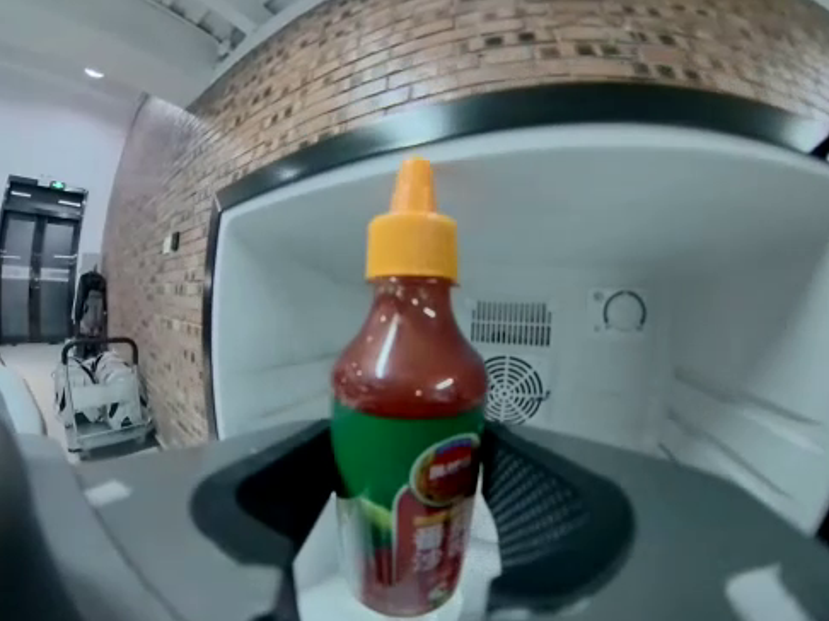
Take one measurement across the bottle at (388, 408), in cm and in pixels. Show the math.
Actual span ≈ 4.6 cm
Edge pixels: (333, 407), (482, 412)
Span in the image = √((482 − 333)² + (412 − 407)²) = 149 px
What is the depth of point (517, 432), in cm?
7.3
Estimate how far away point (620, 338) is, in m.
0.221
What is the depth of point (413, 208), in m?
0.081
